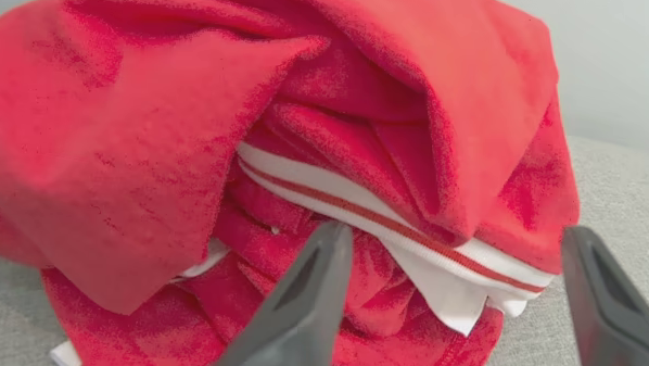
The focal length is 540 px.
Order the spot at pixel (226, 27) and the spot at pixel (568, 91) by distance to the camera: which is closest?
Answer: The spot at pixel (226, 27).
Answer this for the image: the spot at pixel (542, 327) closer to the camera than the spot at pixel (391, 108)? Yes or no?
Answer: No.
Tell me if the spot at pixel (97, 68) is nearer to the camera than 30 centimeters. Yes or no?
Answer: Yes.
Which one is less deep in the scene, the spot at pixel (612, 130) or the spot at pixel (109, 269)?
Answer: The spot at pixel (109, 269).
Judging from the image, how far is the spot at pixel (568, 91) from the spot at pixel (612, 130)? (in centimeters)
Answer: ~16.9 centimeters.
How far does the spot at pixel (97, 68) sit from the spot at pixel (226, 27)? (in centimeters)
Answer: ~3.6 centimeters.
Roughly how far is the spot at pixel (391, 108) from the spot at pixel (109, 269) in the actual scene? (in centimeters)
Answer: ~9.1 centimeters.
